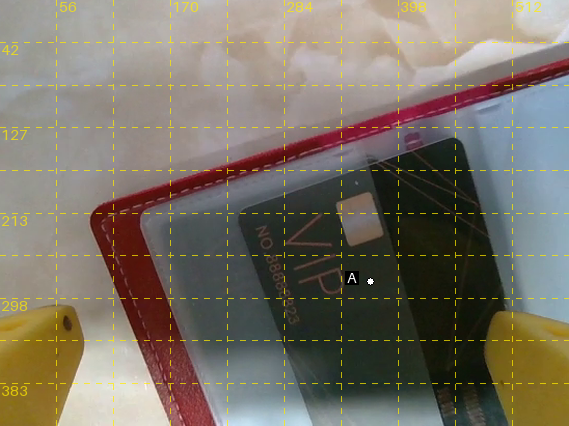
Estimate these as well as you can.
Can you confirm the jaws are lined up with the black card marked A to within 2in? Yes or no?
Yes

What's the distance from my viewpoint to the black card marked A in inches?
About 3.8in

